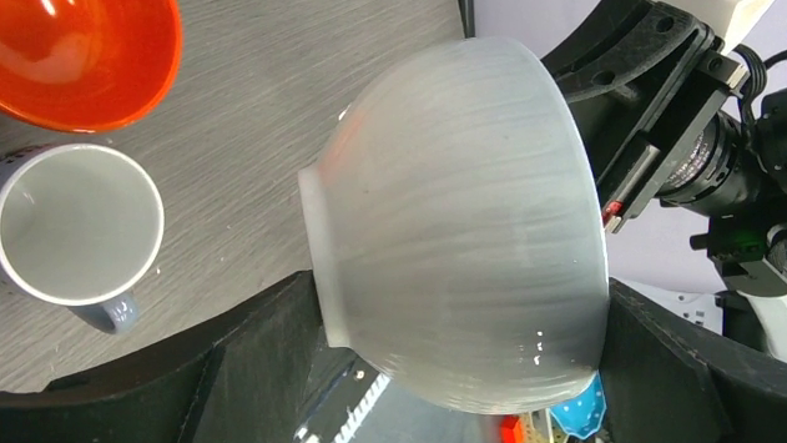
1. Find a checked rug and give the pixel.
No checked rug in view.
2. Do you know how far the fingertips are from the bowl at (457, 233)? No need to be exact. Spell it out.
Thirty-six millimetres.
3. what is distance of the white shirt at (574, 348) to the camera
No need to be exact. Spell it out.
White shirt not found.
